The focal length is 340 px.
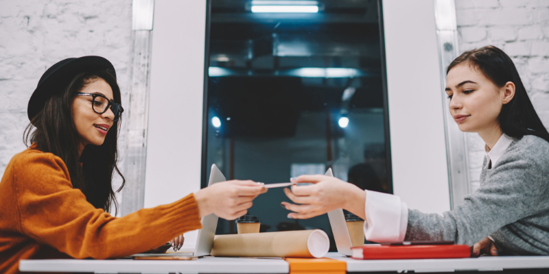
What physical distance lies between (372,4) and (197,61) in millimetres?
1146

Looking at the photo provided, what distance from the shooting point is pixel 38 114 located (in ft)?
3.54

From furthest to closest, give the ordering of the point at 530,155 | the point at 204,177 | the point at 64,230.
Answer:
the point at 204,177 > the point at 530,155 > the point at 64,230

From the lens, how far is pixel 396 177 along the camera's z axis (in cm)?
194

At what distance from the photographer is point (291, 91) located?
2.02 m

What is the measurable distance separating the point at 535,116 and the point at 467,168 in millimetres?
940

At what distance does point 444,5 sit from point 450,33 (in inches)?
7.5

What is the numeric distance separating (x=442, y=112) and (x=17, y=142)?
2.53m

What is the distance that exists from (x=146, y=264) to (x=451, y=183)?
177cm

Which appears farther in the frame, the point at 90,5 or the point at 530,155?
the point at 90,5

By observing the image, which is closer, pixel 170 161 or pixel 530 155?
pixel 530 155

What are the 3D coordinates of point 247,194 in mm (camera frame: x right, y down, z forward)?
(-67, 141, 826)

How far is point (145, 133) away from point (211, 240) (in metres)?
1.10

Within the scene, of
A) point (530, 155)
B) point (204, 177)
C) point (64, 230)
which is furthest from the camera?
point (204, 177)

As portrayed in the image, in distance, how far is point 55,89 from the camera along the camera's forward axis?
108cm

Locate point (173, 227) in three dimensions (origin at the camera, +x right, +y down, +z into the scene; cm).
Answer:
(-24, 22, 80)

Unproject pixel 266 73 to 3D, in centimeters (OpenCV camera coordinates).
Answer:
(-5, -38, 203)

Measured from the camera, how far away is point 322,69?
2045 mm

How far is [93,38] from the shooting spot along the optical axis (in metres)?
2.11

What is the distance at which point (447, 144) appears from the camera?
1.95 metres

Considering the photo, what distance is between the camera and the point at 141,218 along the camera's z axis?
79cm

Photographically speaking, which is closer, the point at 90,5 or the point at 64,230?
the point at 64,230

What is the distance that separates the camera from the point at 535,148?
3.07 ft
